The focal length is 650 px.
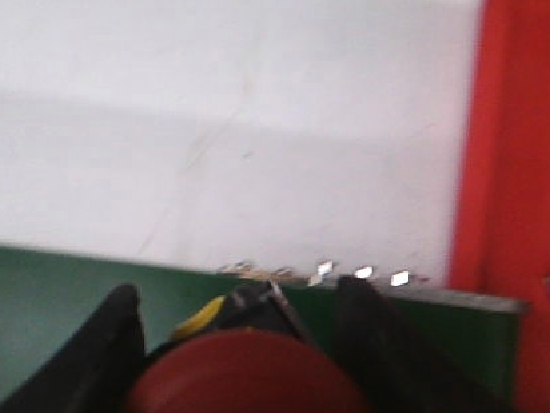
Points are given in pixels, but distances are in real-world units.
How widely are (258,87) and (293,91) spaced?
0.055 ft

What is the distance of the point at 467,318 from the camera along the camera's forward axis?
0.23m

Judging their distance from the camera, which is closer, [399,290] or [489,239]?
[399,290]

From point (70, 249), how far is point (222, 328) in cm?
20.1

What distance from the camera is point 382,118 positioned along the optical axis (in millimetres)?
311

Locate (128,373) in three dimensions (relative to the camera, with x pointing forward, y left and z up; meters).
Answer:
(0.095, 0.021, -0.024)

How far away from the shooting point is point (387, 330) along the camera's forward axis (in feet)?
0.31

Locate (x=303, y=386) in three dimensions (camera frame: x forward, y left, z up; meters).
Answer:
(0.090, -0.004, -0.024)

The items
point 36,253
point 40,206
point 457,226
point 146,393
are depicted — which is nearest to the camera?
point 146,393

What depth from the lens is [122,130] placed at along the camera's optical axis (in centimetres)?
30.5

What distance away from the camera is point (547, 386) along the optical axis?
29.2 centimetres

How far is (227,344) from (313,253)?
0.21m

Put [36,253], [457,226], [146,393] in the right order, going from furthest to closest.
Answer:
[457,226] → [36,253] → [146,393]

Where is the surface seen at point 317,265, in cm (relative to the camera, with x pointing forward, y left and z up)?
(29.8, -1.9, -2.6)

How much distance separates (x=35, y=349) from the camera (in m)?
0.23

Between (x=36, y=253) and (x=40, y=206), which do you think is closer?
(x=36, y=253)

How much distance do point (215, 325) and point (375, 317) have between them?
0.03 metres

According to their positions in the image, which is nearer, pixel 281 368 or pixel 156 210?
pixel 281 368

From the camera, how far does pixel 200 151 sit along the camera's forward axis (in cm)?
30.5

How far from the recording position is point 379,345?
0.09 metres

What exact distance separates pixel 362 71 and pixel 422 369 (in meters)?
0.25

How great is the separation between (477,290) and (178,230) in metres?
0.13

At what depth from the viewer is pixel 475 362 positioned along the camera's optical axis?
22.8 centimetres
